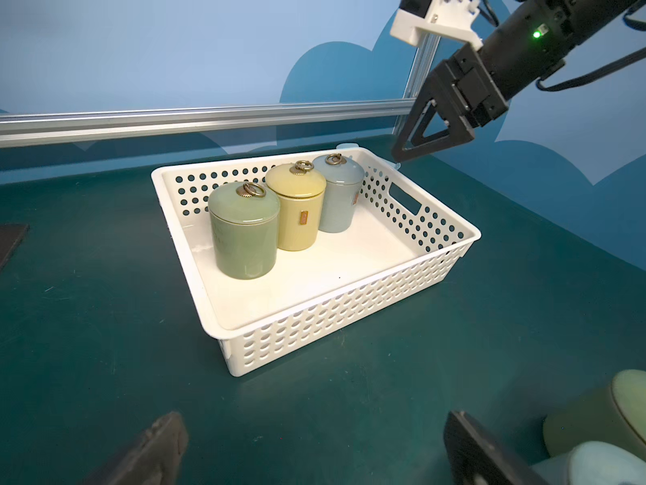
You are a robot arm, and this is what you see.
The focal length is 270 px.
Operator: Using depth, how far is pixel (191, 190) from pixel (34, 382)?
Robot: Around 24.9 cm, point to point.
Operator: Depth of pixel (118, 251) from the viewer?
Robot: It's about 32.5 cm away.
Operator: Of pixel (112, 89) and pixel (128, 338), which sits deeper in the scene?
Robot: Pixel (112, 89) is farther.
